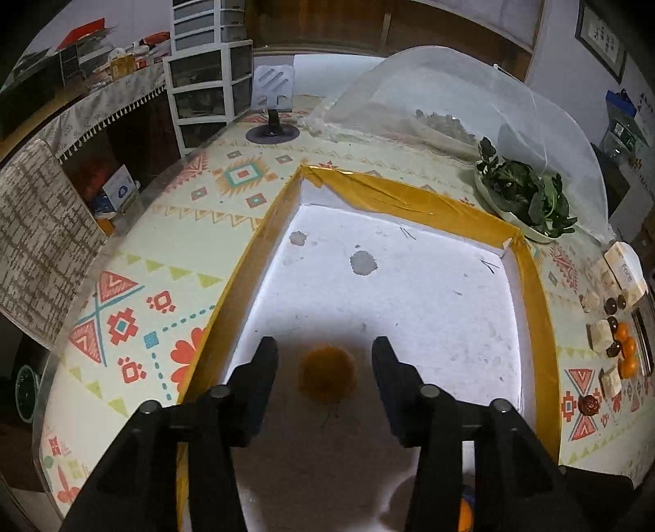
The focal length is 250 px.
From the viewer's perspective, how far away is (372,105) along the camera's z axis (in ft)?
1.077

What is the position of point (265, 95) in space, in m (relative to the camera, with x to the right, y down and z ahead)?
(-0.082, -0.249, 0.272)

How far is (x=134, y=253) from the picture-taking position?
19.1 cm

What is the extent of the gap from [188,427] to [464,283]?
0.724 feet

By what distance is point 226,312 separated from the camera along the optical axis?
0.436ft

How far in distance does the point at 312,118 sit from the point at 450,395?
398 mm

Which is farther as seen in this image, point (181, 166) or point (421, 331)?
point (181, 166)

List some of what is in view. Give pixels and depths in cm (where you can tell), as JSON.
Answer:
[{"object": "orange", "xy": [326, 378]}, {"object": "mesh food cover", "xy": [450, 106]}, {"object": "small stand", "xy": [272, 102], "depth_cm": 27.8}, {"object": "white tray", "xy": [409, 294], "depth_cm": 18.8}]

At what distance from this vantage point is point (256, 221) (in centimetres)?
22.2

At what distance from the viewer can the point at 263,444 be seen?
12.0cm

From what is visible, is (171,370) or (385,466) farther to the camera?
(171,370)

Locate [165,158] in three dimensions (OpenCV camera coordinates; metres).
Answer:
(-0.946, -0.701, 1.146)

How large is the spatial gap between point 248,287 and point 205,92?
131.3cm

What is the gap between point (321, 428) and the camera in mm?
129

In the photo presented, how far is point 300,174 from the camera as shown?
207 millimetres

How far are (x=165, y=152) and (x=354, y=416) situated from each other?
62.57 inches

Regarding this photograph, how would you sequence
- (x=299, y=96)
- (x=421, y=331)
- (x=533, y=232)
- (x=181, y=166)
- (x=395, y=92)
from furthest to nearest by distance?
(x=299, y=96)
(x=395, y=92)
(x=181, y=166)
(x=533, y=232)
(x=421, y=331)

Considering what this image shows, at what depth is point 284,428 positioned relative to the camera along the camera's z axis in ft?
0.416
